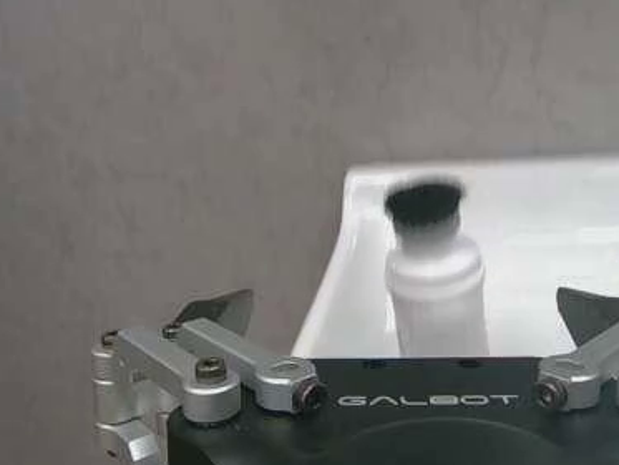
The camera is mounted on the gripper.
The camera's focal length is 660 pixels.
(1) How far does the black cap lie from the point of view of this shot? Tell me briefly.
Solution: About 250 millimetres.
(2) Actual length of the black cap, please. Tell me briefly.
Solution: Maybe 28 millimetres.
